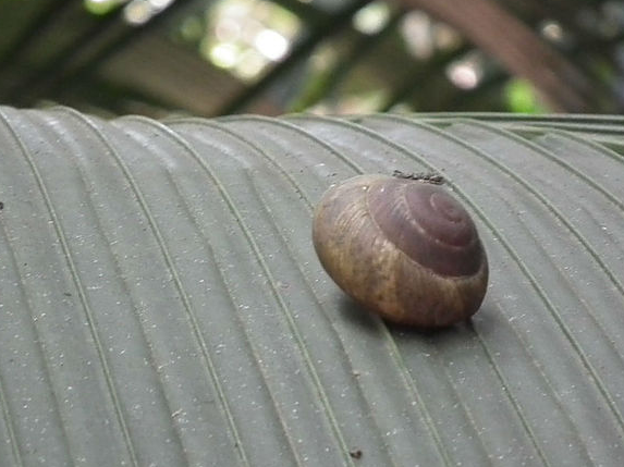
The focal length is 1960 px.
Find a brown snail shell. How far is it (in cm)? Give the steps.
Location: (401, 248)
Edge pixels: (320, 200), (481, 298)
Apparent size = sqrt((481 - 320)^2 + (298 - 200)^2) = 188 px
Physical size: about 2.8 cm
Depth = focal length * physical size / apparent size = 1960 * 2.8 / 188 = 29.2 cm
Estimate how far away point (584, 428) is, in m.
0.283
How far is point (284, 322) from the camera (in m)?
0.295
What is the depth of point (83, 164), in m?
0.319
